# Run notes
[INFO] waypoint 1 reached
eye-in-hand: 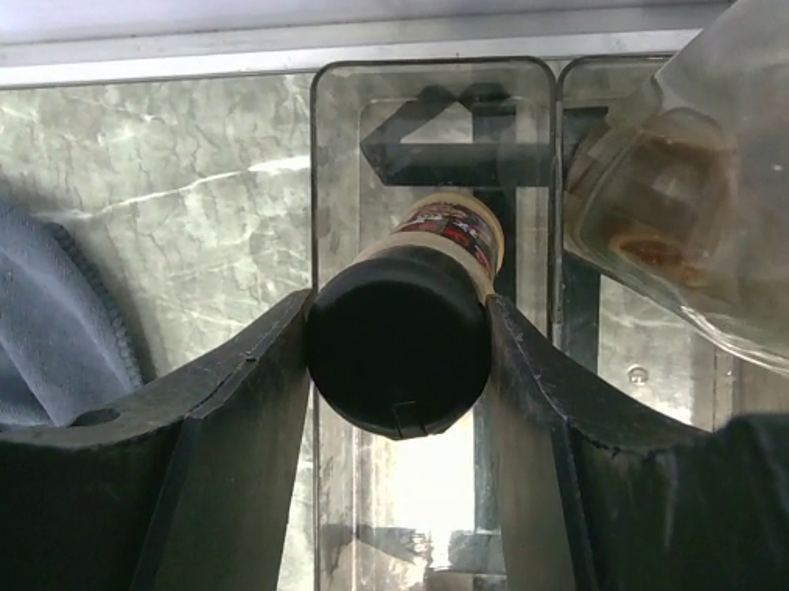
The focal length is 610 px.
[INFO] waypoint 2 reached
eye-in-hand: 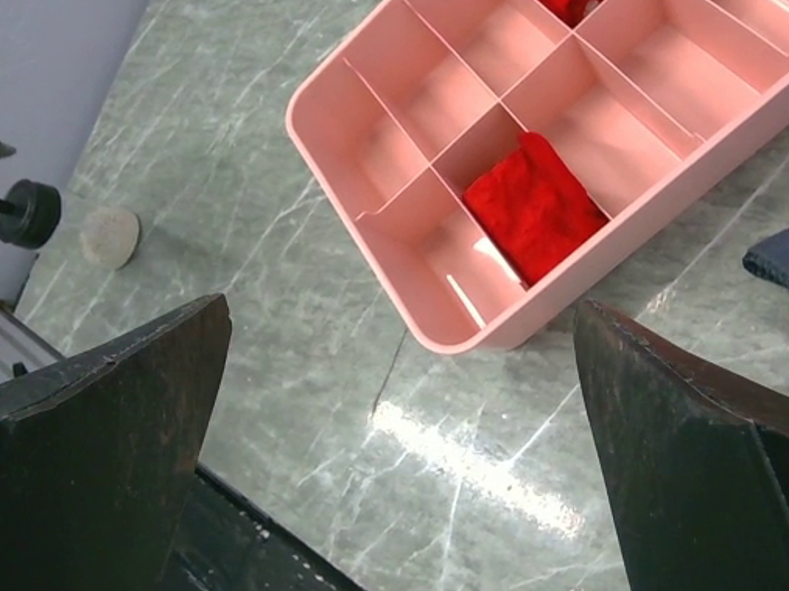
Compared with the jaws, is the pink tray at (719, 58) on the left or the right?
right

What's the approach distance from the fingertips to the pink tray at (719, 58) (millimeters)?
249

